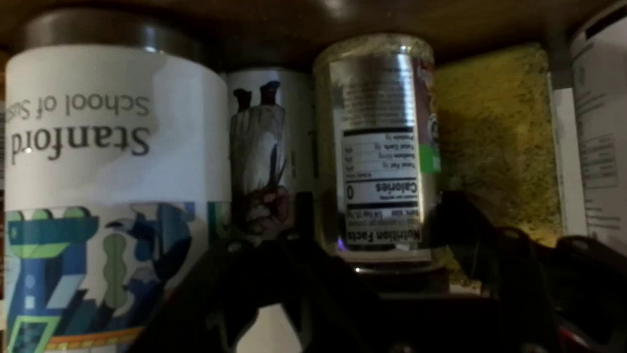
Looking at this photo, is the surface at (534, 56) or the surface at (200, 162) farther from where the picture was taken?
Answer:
the surface at (534, 56)
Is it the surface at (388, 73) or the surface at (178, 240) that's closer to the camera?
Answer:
the surface at (178, 240)
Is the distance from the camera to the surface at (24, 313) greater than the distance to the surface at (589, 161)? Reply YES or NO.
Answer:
NO
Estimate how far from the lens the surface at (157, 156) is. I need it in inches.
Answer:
4.6in
